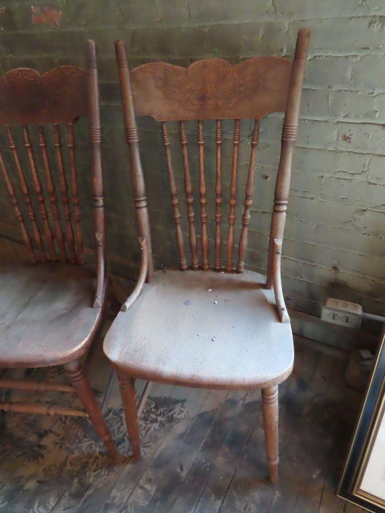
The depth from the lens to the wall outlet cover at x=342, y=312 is 142 centimetres.
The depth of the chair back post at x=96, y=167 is 124 centimetres.
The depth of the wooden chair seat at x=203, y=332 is 116 centimetres.
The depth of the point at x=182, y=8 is 124 centimetres.
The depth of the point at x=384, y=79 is 115 centimetres.
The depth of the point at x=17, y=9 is 142 centimetres.
